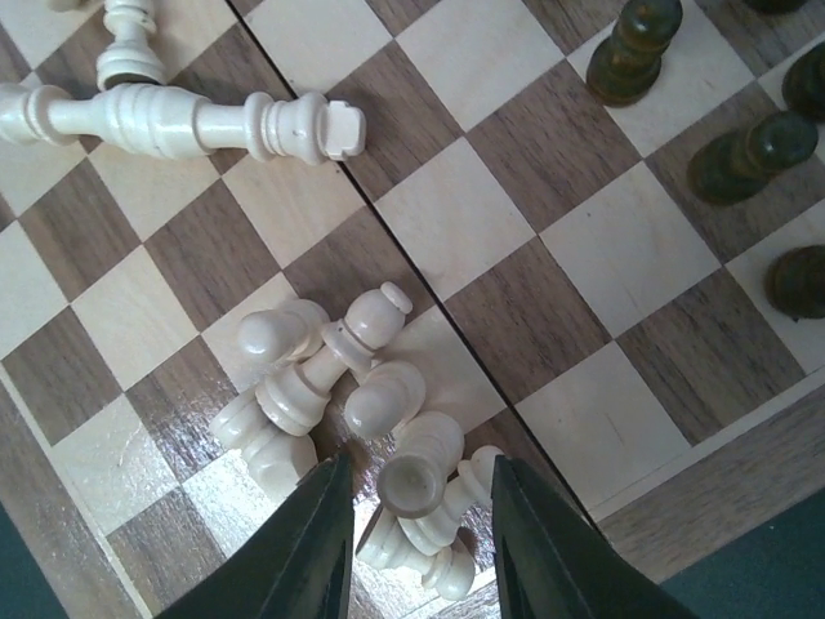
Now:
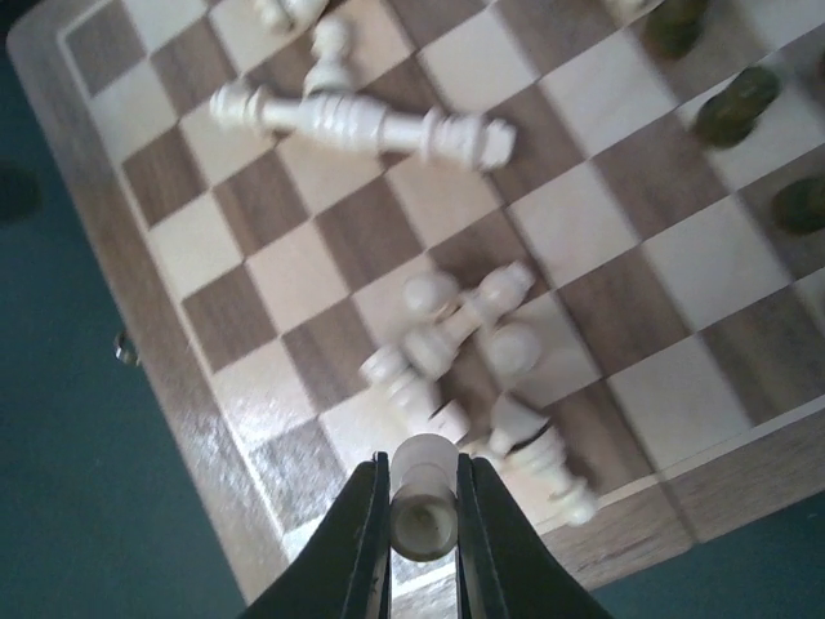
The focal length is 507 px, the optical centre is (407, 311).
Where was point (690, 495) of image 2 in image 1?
[626, 537]
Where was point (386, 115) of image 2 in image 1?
[197, 107]
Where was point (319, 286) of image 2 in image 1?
[162, 327]
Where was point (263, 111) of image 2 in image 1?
[49, 116]
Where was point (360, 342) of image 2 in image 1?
[218, 390]
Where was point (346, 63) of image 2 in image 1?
[153, 43]
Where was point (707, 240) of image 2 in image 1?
[617, 222]
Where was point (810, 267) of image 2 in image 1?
[742, 244]
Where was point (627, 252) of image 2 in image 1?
[522, 247]
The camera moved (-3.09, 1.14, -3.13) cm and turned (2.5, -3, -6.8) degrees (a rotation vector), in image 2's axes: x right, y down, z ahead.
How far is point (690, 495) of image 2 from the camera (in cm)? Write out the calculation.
Match in image 1: (626, 537)
Lens distortion: small
Without the rotation = (626, 537) rotated by (-2.5, 3, 6.8) degrees = (632, 597)
Shift in y = 597 − 495 = 102 px
Pixels from centre = 597 − 311 = 286 px
Depth = (focal length × move down − pixels from centre × move ahead) ÷ shift = (507 × 1.14 − 286 × (-3.13)) ÷ 102 = (577.98 − (-895.18)) ÷ 102 = 1473.16 ÷ 102 = 14.4 cm
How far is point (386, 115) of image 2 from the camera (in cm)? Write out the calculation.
Match in image 1: (197, 107)
Lens distortion: small
Without the rotation = (197, 107) rotated by (-2.5, 3, 6.8) degrees = (254, 115)
Shift in x = 254 − 386 = -132 px
Pixels from centre = 254 − 407 = -153 px
Depth = (focal length × move right − pixels from centre × move ahead) ÷ shift = (507 × (-3.09) − (-153) × (-3.13)) ÷ (-132) = (-1566.63 − 478.89) ÷ (-132) = -2045.52 ÷ (-132) = 15.5 cm
